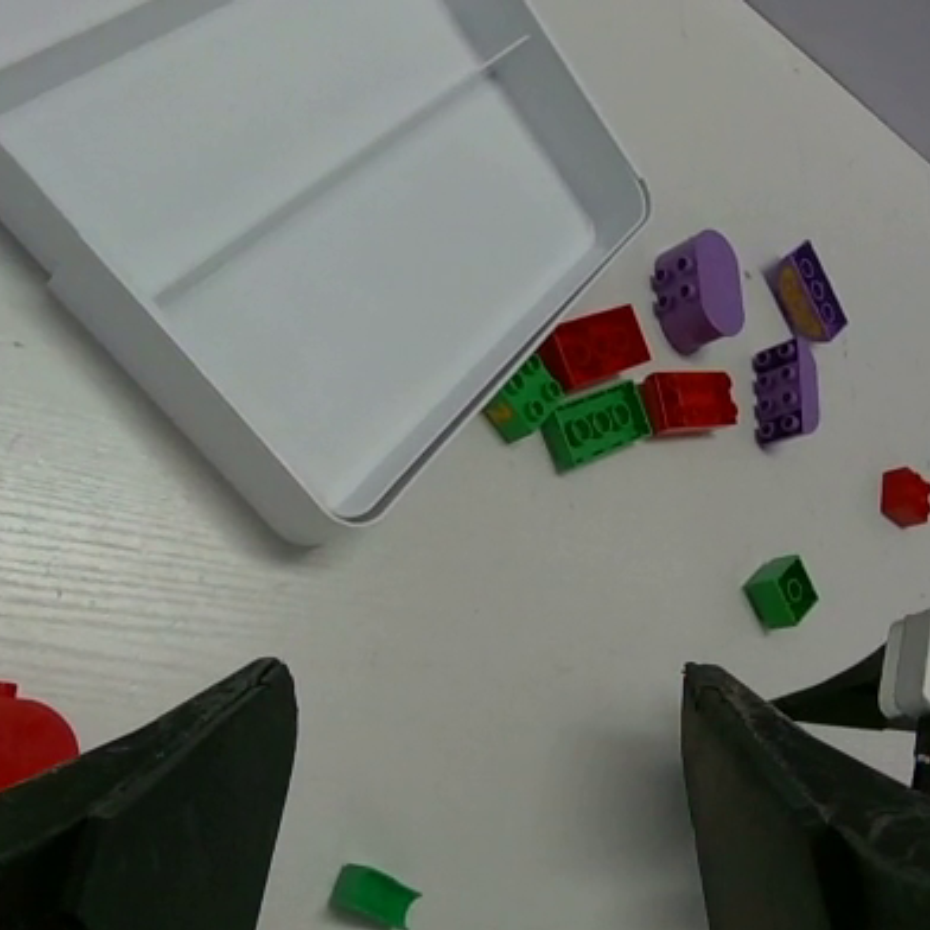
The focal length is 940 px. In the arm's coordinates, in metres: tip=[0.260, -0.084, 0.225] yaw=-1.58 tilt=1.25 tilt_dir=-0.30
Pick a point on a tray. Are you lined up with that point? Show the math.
Tray: pixel (316, 214)
Spot straight below the gripper: (82, 752)
Error right in the image ≈ 0.063 m
Error up in the image ≈ 0.226 m
Image right, in the arm's axes = (cos(yaw), sin(yaw)) = (cos(-1.58), sin(-1.58)) = (-0.009, -1.000)
Image up, in the arm's axes = (-sin(yaw), cos(yaw)) = (1.000, -0.009)
Move = error right * image right + error up * image up = 0.063 * (-0.009, -1.000) + 0.226 * (1.000, -0.009) = (0.225, -0.065) m
Target = tip + move = (0.260, -0.084) + (0.225, -0.065) = (0.485, -0.149) m
Length of the move = sqrt(0.225^2 + (-0.065)^2) = 0.234 m
Lined up (within 0.02 m)? 0.234 >= 0.02, so no
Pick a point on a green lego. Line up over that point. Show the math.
Green lego: pixel (781, 591)
Spot straight below the gripper: (82, 752)
Error right in the image ≈ 0.357 m
Error up in the image ≈ 0.107 m
Image right, in the arm's axes = (cos(yaw), sin(yaw)) = (cos(-1.58), sin(-1.58)) = (-0.009, -1.000)
Image up, in the arm's axes = (-sin(yaw), cos(yaw)) = (1.000, -0.009)
Move = error right * image right + error up * image up = 0.357 * (-0.009, -1.000) + 0.107 * (1.000, -0.009) = (0.104, -0.358) m
Target = tip + move = (0.260, -0.084) + (0.104, -0.358) = (0.364, -0.442) m
Length of the move = sqrt(0.104^2 + (-0.358)^2) = 0.373 m
Lined up to begin with (within 0.02 m)? 0.373 >= 0.02, so no
